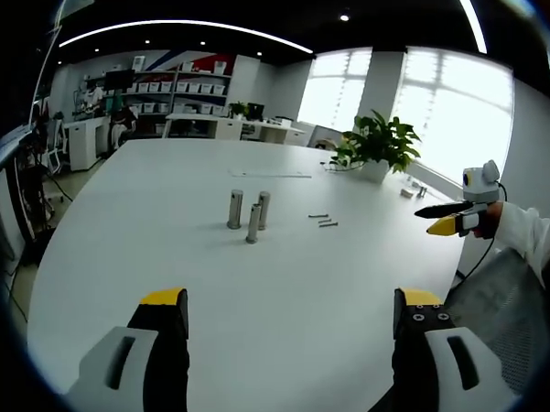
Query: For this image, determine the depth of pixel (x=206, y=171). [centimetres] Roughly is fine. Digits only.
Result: 55
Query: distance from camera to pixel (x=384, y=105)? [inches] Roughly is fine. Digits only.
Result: 89
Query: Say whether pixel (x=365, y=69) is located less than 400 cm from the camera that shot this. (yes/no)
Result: Yes.
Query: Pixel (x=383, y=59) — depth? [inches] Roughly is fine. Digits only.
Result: 81
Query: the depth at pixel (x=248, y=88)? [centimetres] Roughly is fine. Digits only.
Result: 473
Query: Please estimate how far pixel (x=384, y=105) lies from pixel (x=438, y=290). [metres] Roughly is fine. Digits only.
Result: 2.91
